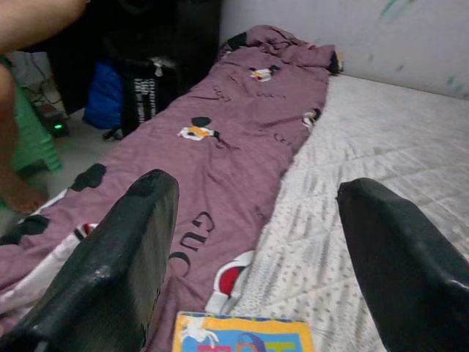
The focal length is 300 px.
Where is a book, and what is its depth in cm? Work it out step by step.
Location: (242, 334)
Edges: (175, 332), (310, 332)
Size in the image = 310 - 175 = 135 px
Physical size ~ 18.6 cm
Depth = focal length * physical size / size in the image = 300 * 18.6 / 135 = 41.3 cm
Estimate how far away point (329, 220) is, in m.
0.598
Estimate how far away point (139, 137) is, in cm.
76.1
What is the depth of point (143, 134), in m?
0.771
